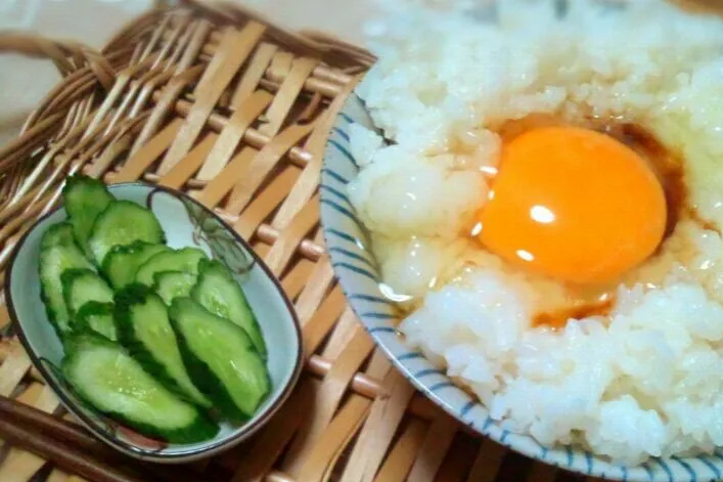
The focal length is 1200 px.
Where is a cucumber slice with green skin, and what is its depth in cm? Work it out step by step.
Pixel: (131, 392)
Endpoints: (68, 351), (207, 439)
Apparent span = sqrt((207 - 68)**2 + (439 - 351)**2) = 165 px
True span ~ 3.9 cm
Depth = focal length * true span / apparent span = 1200 * 3.9 / 165 = 28.4 cm
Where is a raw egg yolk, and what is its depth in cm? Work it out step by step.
Pixel: (573, 207)
Endpoints: (491, 196), (665, 215)
Apparent span = sqrt((665 - 491)**2 + (215 - 196)**2) = 175 px
True span ~ 4.4 cm
Depth = focal length * true span / apparent span = 1200 * 4.4 / 175 = 30.2 cm
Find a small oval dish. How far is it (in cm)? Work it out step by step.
Pixel: (179, 235)
Endpoints: (5, 287), (302, 350)
Apparent span = sqrt((302 - 5)**2 + (350 - 287)**2) = 304 px
True span ~ 7.7 cm
Depth = focal length * true span / apparent span = 1200 * 7.7 / 304 = 30.4 cm
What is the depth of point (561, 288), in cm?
29.6
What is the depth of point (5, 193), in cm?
32.6
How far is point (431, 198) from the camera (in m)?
0.280
